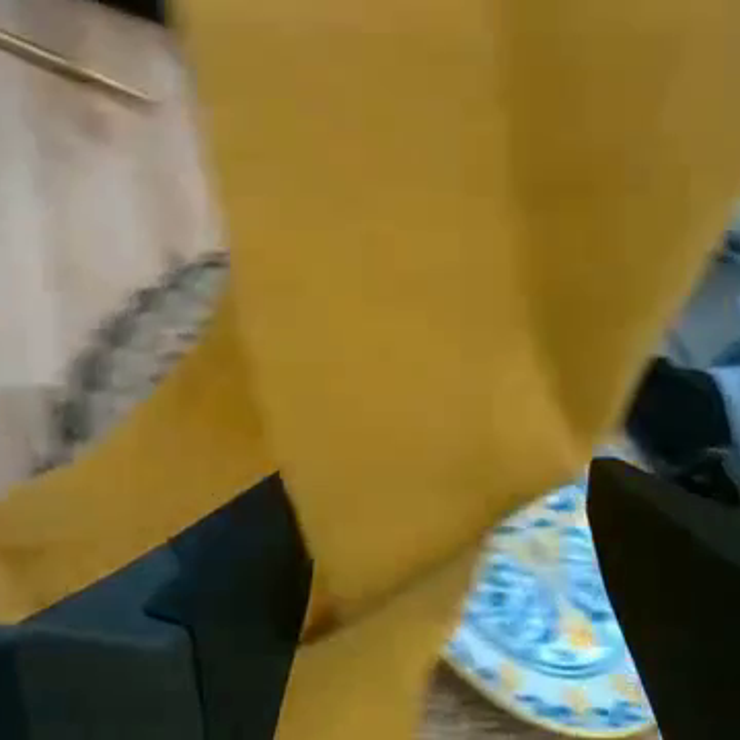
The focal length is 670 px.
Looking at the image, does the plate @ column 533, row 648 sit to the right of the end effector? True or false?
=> true
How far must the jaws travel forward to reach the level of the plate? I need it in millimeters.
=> ~138 millimetres
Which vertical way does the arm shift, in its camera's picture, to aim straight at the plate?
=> down
